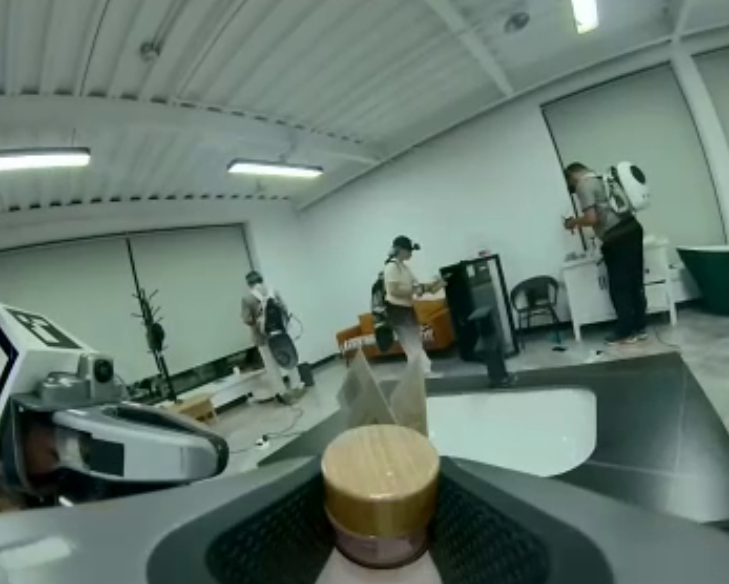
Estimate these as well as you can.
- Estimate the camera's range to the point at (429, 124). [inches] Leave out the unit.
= 143.2
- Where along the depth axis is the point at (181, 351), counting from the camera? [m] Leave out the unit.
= 3.987
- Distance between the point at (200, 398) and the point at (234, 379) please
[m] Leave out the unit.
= 0.965
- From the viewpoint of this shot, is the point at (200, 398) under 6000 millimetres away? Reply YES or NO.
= YES
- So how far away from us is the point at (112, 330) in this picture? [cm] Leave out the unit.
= 335.6
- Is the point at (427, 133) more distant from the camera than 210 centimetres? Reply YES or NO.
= YES
